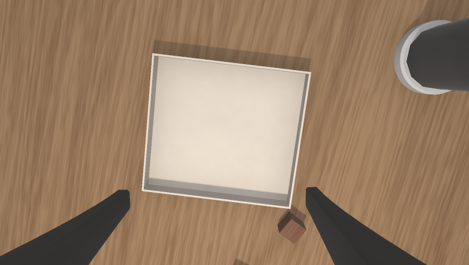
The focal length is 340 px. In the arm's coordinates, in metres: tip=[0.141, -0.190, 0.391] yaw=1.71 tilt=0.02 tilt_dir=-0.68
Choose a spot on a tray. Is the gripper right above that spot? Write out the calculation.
Tray: at (224, 130)
Spot straight below the gripper: (233, 120)
Error right in the image ≈ -0.013 m
Error up in the image ≈ -0.013 m
Image right, in the arm's axes = (cos(yaw), sin(yaw)) = (cos(1.71), sin(1.71)) = (-0.139, 0.990)
Image up, in the arm's axes = (-sin(yaw), cos(yaw)) = (-0.990, -0.139)
Move = error right · image right + error up · image up = -0.013 · (-0.139, 0.990) + (-0.013) · (-0.990, -0.139) = (0.015, -0.011) m
Target = tip + move = (0.141, -0.190) + (0.015, -0.011) = (0.156, -0.201) m
Distance to move = √(0.015² + (-0.011)²) = 0.019 m
Lined up (within 0.02 m)? 0.019 < 0.02, so yes
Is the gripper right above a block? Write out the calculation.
Block: at (291, 227)
Spot straight below the gripper: (233, 120)
Error right in the image ≈ 0.075 m
Error up in the image ≈ -0.141 m
Image right, in the arm's axes = (cos(yaw), sin(yaw)) = (cos(1.71), sin(1.71)) = (-0.139, 0.990)
Image up, in the arm's axes = (-sin(yaw), cos(yaw)) = (-0.990, -0.139)
Move = error right · image right + error up · image up = 0.075 · (-0.139, 0.990) + (-0.141) · (-0.990, -0.139) = (0.129, 0.094) m
Target = tip + move = (0.141, -0.190) + (0.129, 0.094) = (0.270, -0.096) m
Distance to move = √(0.129² + 0.094²) = 0.160 m
Lined up (within 0.02 m)? 0.160 ≥ 0.02, so no
